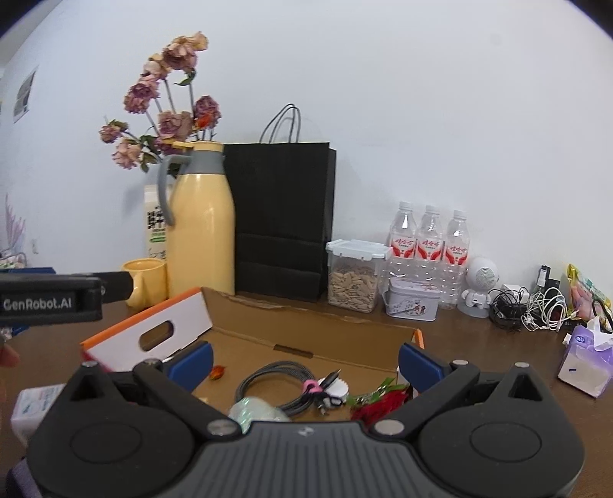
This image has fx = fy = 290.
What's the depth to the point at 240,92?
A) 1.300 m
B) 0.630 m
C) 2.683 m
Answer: B
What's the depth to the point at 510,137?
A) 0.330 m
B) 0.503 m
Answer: B
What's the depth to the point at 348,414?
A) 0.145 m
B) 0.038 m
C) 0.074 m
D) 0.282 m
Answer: D
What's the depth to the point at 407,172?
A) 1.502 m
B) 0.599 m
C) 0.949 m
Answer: B
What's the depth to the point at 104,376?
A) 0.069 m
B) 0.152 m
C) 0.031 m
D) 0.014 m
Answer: A
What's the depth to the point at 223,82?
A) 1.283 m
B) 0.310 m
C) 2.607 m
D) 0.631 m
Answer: D
